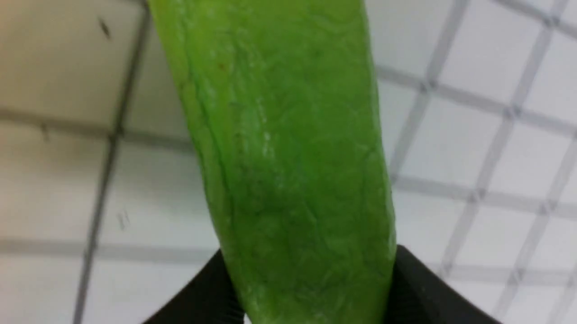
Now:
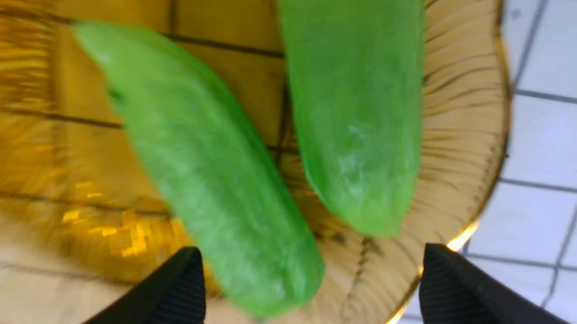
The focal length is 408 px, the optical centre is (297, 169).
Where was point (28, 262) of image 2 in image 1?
out of view
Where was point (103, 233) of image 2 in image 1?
out of view
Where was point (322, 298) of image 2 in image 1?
out of view
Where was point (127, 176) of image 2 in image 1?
out of view
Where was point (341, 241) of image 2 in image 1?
out of view
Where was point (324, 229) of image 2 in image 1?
out of view
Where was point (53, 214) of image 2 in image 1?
out of view
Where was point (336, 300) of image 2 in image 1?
out of view
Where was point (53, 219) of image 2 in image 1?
out of view
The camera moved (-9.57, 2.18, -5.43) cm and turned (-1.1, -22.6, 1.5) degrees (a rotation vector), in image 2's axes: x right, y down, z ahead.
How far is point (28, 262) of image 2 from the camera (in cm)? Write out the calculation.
In image 1: out of view, so can't triangulate
Depth ≈ 20.0 cm
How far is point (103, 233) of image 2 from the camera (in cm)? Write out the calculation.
In image 1: out of view, so can't triangulate
Depth ≈ 19.5 cm
